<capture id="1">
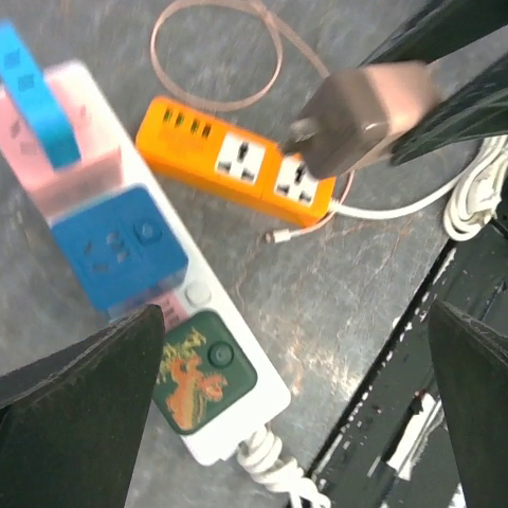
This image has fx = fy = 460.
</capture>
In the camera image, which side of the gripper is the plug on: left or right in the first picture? Right
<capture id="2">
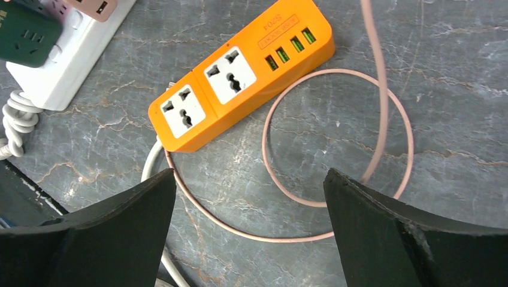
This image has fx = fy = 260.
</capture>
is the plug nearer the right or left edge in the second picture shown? Left
